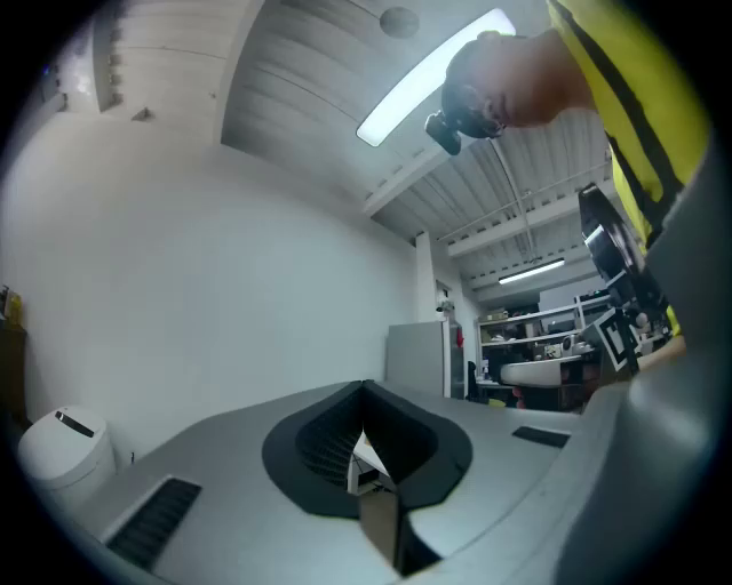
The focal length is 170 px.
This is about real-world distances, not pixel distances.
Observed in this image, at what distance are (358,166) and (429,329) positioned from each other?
1.704 metres

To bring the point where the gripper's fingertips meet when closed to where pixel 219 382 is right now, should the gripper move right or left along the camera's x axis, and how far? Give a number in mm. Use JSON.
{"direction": "left", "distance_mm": 855}

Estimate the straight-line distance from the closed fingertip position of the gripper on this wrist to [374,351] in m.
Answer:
1.478

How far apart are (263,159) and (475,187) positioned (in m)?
2.255

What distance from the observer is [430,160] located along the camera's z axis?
120.7 cm

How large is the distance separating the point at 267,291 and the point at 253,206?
0.707 metres

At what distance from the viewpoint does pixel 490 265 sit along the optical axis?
10.139 feet

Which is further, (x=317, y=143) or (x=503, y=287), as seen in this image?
(x=503, y=287)

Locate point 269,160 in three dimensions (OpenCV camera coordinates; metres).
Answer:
(-1.011, -1.374, 1.395)

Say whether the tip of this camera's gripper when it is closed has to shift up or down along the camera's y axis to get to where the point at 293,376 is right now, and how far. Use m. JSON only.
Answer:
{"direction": "down", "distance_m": 0.508}

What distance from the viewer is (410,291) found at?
6.820 feet

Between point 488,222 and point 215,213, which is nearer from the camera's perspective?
point 215,213

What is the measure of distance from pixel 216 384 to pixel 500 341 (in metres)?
4.173

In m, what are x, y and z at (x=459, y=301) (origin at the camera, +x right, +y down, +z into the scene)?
(1.409, 0.134, 2.447)

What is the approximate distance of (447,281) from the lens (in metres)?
2.330

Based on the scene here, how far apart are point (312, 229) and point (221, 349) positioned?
1.149 metres

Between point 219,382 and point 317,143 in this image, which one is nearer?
point 219,382

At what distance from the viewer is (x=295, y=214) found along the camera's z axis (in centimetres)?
135.3

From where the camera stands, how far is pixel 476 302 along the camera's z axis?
148.66 inches

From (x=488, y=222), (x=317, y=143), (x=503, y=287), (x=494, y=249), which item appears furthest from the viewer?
(x=503, y=287)

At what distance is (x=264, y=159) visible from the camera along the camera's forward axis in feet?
4.432

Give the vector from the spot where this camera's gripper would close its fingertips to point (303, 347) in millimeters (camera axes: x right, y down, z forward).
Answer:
(-445, 334, 1018)

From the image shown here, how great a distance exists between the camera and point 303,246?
133.2 centimetres

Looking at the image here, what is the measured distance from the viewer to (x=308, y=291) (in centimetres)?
126.4

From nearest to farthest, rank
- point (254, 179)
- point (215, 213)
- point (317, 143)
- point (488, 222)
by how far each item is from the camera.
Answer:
point (215, 213)
point (254, 179)
point (317, 143)
point (488, 222)

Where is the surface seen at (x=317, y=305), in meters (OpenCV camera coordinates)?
(-0.375, 0.102, 1.282)

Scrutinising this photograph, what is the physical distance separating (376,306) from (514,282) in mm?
3596
